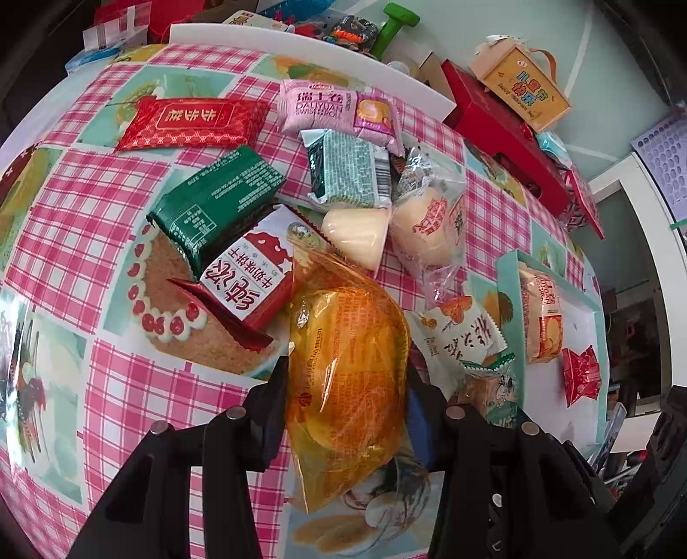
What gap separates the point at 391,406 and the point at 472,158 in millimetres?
294

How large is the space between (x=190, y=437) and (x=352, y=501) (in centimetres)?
11.4

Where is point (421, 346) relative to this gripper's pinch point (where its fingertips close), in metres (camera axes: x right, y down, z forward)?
(0.049, -0.003, 0.025)

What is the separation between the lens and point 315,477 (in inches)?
3.49

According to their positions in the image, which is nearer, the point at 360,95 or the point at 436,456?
the point at 436,456

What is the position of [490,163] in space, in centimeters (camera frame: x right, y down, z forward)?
(19.1, -17.0, 27.1)

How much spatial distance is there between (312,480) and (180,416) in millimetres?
75

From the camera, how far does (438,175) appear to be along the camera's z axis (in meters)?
0.157

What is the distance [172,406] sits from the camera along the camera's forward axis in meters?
0.107

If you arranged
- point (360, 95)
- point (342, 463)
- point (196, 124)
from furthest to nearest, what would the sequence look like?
point (360, 95)
point (196, 124)
point (342, 463)

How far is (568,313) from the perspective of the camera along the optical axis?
0.277 metres

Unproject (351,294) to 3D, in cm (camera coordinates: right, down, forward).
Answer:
(0.3, 0.0, 10.0)

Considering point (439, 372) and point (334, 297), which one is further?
point (439, 372)

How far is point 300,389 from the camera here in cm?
9.7

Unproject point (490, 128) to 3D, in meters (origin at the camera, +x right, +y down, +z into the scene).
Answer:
(0.239, -0.269, 0.312)

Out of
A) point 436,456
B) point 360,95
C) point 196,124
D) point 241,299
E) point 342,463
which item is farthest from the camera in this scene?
point 360,95

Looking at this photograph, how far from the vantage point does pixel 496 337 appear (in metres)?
0.186

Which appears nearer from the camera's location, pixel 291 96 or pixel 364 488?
pixel 364 488

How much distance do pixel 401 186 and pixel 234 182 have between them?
0.369 ft

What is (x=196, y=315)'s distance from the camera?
12.5 centimetres

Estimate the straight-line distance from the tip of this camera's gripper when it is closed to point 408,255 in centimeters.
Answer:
7.6

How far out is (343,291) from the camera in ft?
0.328

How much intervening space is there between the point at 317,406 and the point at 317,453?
0.021 m

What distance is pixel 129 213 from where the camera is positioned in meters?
0.120

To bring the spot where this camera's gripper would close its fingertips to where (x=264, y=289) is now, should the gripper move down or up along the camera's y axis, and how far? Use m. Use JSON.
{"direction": "up", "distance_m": 0.037}

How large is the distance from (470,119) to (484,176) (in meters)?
0.144

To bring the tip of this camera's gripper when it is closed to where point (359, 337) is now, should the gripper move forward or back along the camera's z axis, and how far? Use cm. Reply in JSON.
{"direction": "back", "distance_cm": 3.3}
